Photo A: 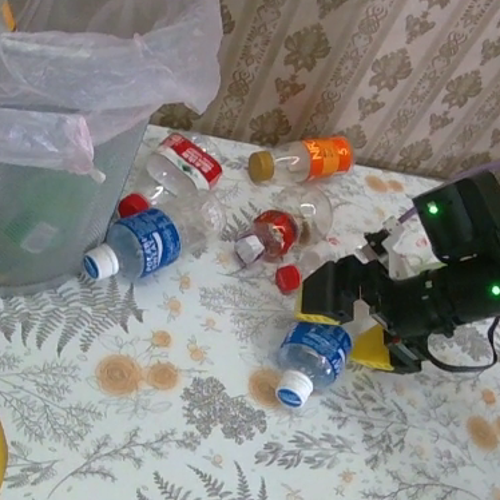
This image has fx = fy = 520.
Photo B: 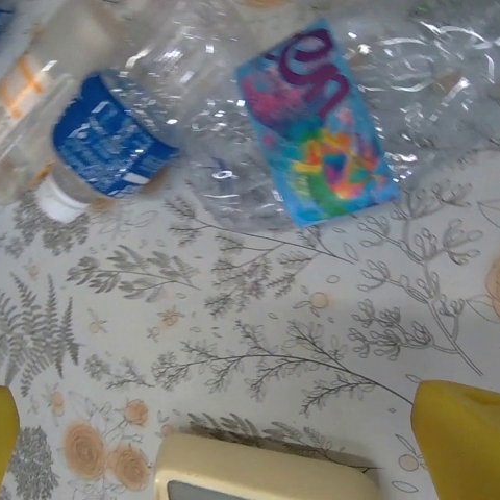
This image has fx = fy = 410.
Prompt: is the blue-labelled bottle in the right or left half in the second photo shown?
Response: left

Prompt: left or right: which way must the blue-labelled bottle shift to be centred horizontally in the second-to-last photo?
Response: right

